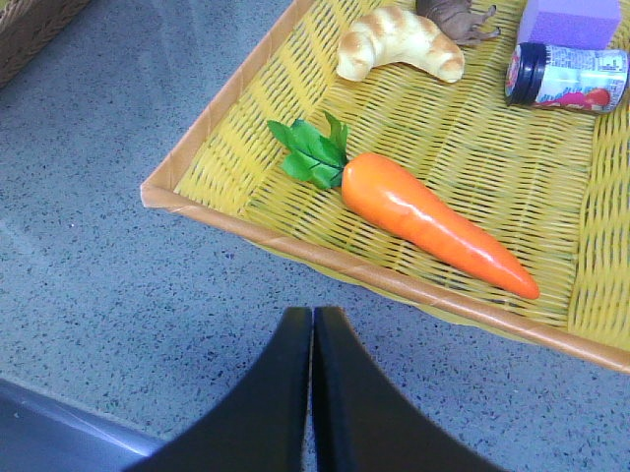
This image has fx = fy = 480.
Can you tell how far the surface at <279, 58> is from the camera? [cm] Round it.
34 cm.
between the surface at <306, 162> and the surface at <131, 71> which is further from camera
The surface at <131, 71>.
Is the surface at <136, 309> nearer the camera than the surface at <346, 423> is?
No.
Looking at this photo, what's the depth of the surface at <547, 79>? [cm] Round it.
37 cm.
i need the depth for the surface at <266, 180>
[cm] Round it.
34 cm.
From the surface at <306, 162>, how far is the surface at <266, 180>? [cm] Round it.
3 cm.
